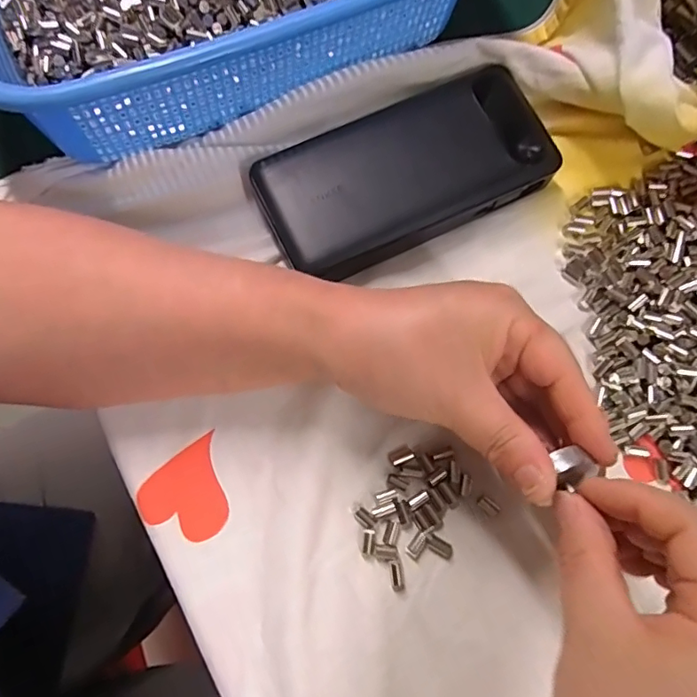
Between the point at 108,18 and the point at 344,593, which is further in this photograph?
the point at 108,18

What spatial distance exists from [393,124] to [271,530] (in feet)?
0.713

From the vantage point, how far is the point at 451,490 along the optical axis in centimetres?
25.6

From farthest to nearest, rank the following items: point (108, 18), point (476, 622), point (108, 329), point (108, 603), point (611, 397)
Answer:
point (108, 603)
point (108, 18)
point (611, 397)
point (476, 622)
point (108, 329)

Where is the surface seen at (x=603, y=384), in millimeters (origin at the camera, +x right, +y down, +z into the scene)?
(130, 18, 271)

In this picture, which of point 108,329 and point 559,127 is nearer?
point 108,329

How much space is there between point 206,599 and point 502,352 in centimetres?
17.1

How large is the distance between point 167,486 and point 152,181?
16.1 cm

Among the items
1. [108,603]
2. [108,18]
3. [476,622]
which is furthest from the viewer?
[108,603]

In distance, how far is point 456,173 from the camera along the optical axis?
0.919ft

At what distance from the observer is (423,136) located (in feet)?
0.936

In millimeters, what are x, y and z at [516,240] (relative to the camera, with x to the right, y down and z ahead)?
(93, -60, 295)

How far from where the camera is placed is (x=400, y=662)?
23.8 cm

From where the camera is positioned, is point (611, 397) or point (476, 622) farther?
point (611, 397)

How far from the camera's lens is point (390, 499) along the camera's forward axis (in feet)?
0.835

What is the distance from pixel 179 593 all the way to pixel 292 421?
9.2 cm

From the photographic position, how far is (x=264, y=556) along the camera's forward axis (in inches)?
9.69

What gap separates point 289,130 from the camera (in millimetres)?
298

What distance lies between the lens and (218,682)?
9.31 inches

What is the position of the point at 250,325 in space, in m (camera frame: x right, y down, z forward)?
(-0.040, -0.009, 0.217)

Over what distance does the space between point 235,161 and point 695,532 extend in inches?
10.38

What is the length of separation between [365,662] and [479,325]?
6.19 inches

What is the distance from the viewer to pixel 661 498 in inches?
7.08
